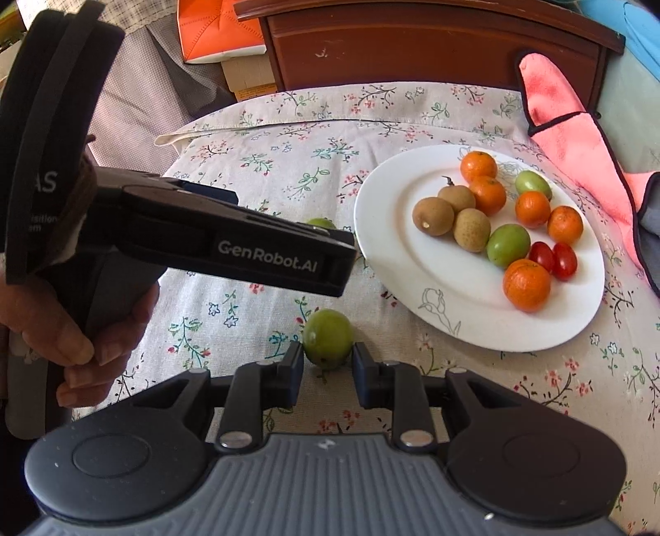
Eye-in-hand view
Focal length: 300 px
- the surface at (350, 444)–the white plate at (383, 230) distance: 6.6 in
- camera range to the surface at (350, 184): 10.2 in
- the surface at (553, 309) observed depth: 6.2 in
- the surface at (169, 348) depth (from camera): 7.7 in
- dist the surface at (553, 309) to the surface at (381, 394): 5.6 in
